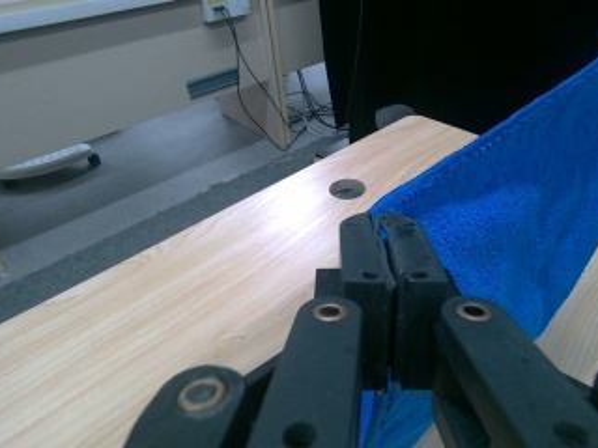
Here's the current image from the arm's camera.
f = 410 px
From where the picture was taken, the surface at (299, 34) is about 169.8cm away.
From where the picture was taken, the surface at (142, 172) is about 181.6cm away.
From where the picture was taken, the surface at (28, 340) is about 40.8cm away.
